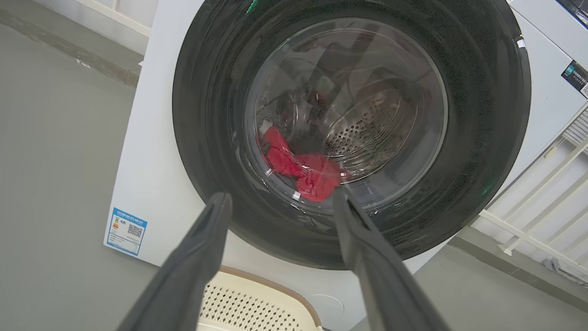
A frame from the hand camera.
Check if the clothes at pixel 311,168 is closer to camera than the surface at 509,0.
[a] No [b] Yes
[a]

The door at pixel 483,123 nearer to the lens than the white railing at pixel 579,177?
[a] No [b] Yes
[b]

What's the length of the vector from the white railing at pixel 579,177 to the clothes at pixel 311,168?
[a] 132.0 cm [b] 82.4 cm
[a]

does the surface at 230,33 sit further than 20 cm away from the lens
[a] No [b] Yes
[b]

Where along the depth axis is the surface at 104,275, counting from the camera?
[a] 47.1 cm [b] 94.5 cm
[a]

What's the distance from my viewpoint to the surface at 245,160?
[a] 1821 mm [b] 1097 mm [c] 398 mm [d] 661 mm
[c]

